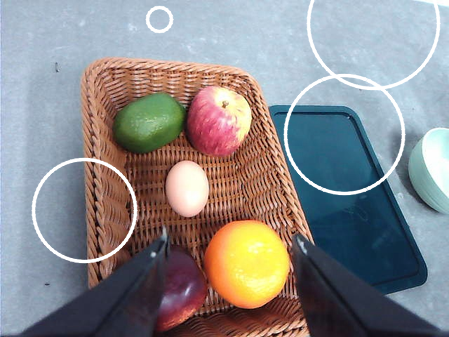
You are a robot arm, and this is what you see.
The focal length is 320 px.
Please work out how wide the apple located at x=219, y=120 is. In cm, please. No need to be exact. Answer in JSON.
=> {"estimate_cm": 7}
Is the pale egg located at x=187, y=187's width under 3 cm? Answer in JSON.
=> {"estimate": false}
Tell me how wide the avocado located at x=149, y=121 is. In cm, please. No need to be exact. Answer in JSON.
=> {"estimate_cm": 5}
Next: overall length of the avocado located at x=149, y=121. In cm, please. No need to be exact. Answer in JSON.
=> {"estimate_cm": 8}
